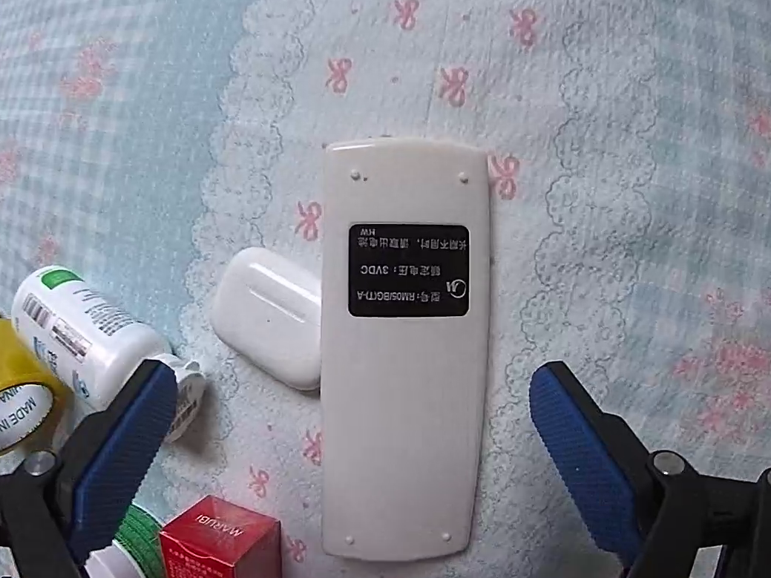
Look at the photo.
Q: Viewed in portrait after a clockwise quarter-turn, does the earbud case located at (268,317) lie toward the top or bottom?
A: Top.
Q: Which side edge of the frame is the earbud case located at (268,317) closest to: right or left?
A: Left.
